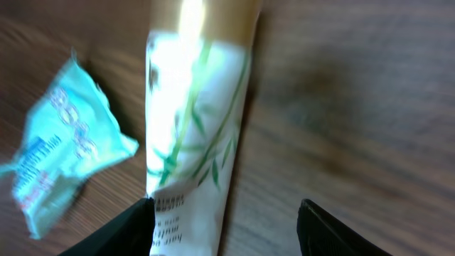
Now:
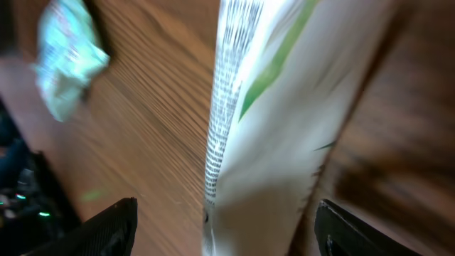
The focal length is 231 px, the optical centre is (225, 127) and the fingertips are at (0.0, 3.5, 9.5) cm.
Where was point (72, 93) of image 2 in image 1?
[64, 196]
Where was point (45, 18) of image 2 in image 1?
[38, 108]
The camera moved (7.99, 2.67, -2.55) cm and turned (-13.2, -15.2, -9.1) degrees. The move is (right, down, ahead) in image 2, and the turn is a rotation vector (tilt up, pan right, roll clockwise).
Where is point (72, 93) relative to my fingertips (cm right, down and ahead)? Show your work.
In image 1: (64, 196)
Lens distortion: small
With the camera's turn undone = (64, 196) rotated by (13.2, 15.2, 9.1) degrees = (142, 118)
Disparity in x = 142 − 72 = 70 px
Pixels from centre = 142 − 225 = -83 px
Depth = (focal length × move right − pixels from centre × move ahead) ÷ disparity = (231 × 7.99 − (-83) × (-2.55)) ÷ 70 = (1845.69 − 211.65) ÷ 70 = 1634.04 ÷ 70 = 23.3 cm
Right of the camera ≈ -15.6 cm
Down from the camera ≈ -3.4 cm
Offset = (right, down, depth) − fingertips = (-15.6, -3.4, 23.3) − (0.0, 3.5, 9.5) = (-15.6, -6.9, 13.8) cm
Would closing now pinch that exact spot? no
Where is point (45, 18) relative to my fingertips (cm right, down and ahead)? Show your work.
In image 1: (38, 108)
Lens distortion: small
With the camera's turn undone = (38, 108) rotated by (13.2, 15.2, 9.1) degrees = (125, 37)
Disparity in x = 125 − 45 = 80 px
Pixels from centre = 125 − 225 = -100 px
Depth = (focal length × move right − pixels from centre × move ahead) ÷ disparity = (231 × 7.99 − (-100) × (-2.55)) ÷ 80 = (1845.69 − 255) ÷ 80 = 1590.69 ÷ 80 = 19.9 cm
Right of the camera = (x − centre x) × depth ÷ focal length = (45 − 225) × 19.9 ÷ 231 = -15.5 cm
Down from the camera = (y − centre y) × depth ÷ focal length = (18 − 127) × 19.9 ÷ 231 = -9.4 cm
Offset = (right, down, depth) − fingertips = (-15.5, -9.4, 19.9) − (0.0, 3.5, 9.5) = (-15.5, -12.9, 10.4) cm
Would closing now pinch that exact spot? no
